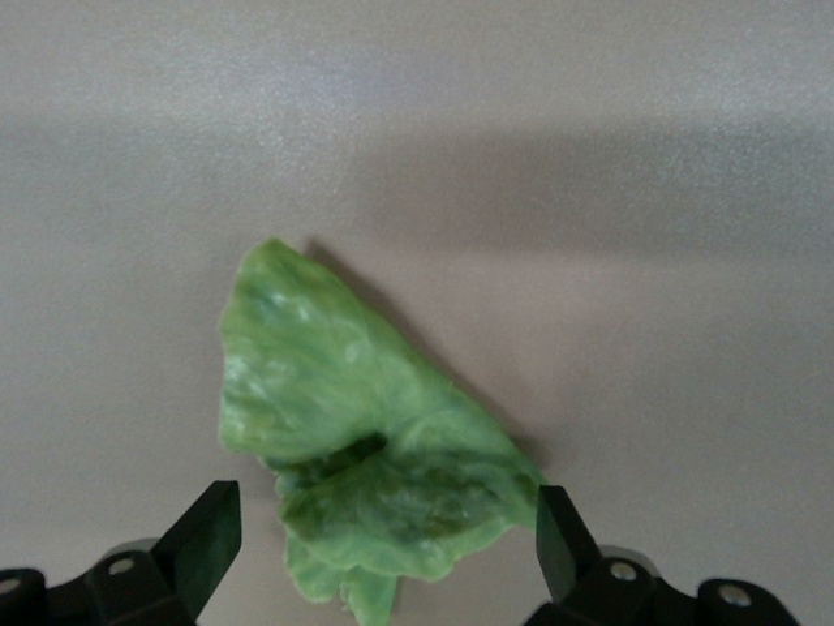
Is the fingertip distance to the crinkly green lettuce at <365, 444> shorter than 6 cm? yes
